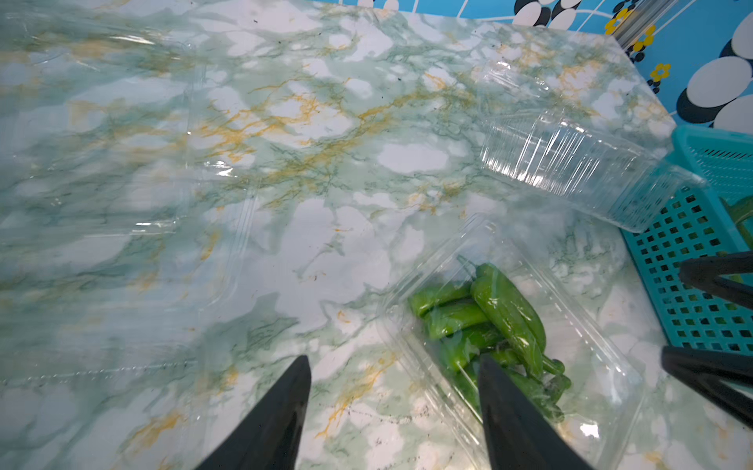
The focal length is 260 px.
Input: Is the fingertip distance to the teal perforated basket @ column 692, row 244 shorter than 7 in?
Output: no
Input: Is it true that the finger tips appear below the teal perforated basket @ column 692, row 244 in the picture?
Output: yes
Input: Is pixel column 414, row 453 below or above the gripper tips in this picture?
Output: below
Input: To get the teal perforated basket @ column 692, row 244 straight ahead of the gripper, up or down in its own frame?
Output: down
